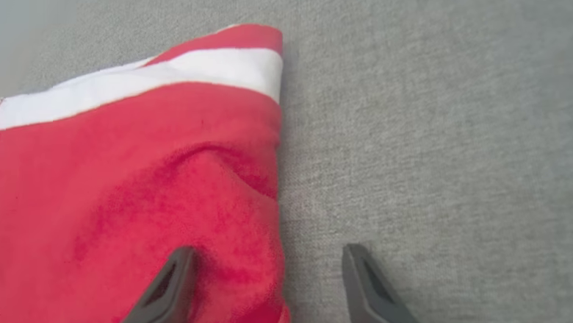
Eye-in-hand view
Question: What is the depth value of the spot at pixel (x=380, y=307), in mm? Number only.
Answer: 76

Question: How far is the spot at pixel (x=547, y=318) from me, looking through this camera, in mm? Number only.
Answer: 75

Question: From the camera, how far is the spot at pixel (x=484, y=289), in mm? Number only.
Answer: 82

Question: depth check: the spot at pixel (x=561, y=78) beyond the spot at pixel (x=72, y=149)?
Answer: no

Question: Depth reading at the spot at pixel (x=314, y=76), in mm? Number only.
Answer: 128

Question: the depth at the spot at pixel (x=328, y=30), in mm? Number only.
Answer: 133

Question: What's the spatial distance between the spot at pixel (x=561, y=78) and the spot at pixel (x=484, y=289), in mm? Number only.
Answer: 53

